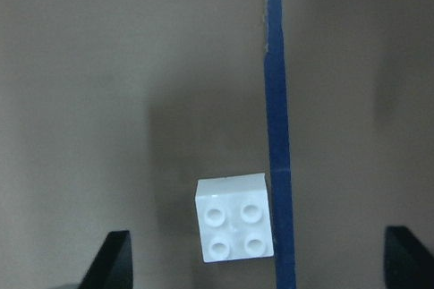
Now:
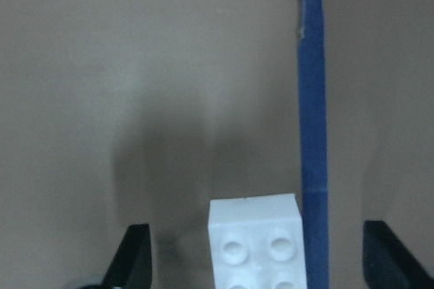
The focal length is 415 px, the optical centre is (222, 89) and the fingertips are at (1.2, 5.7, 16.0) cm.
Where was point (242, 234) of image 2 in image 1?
[221, 203]
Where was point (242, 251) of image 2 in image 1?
[221, 217]
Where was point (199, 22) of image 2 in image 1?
[187, 41]
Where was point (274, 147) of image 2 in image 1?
[247, 136]
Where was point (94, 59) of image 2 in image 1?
[105, 71]
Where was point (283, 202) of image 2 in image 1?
[254, 179]
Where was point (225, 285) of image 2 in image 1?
[209, 243]
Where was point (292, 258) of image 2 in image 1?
[260, 220]
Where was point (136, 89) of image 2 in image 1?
[139, 94]
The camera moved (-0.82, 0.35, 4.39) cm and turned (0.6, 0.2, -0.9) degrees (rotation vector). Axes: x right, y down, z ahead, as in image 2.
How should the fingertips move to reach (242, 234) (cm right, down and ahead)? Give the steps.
Same point in image 1: (221, 203)
Lens distortion: small
With the camera's turn undone = (221, 203) rotated by (-0.6, -0.2, 0.9) degrees = (218, 208)
Parallax in y = 208 − 234 = -26 px
Pixels from centre = 208 − 89 = 119 px
Depth = (focal length × move down − pixels from centre × move ahead) / parallax = (415 × 0.35 − 119 × 4.39) / (-26) = (145.25 − 522.41) / (-26) = -377.16 / (-26) = 14.5 cm
Right of the camera = (x − centre x) × depth / focal length = (242 − 222) × 14.5 / 415 = 0.7 cm
Down from the camera = (y − centre y) × depth / focal length = (234 − 89) × 14.5 / 415 = 5.1 cm
Offset = (right, down, depth) − fingertips = (0.7, 5.1, 14.5) − (1.2, 5.7, 16.0) = (-0.5, -0.6, -1.5) cm
Is that point where the fingertips would close? yes
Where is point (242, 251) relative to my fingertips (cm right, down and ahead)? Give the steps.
Same point in image 1: (221, 217)
Lens distortion: small
With the camera's turn undone = (221, 217) rotated by (-0.6, -0.2, 0.9) degrees = (217, 222)
Parallax in y = 222 − 251 = -29 px
Pixels from centre = 222 − 89 = 133 px
Depth = (focal length × move down − pixels from centre × move ahead) / parallax = (415 × 0.35 − 133 × 4.39) / (-29) = (145.25 − 583.87) / (-29) = -438.62 / (-29) = 15.1 cm
Right of the camera = (x − centre x) × depth / focal length = (242 − 222) × 15.1 / 415 = 0.7 cm
Down from the camera = (y − centre y) × depth / focal length = (251 − 89) × 15.1 / 415 = 5.9 cm
Offset = (right, down, depth) − fingertips = (0.7, 5.9, 15.1) − (1.2, 5.7, 16.0) = (-0.5, 0.2, -0.9) cm
Is that point where the fingertips would close? yes
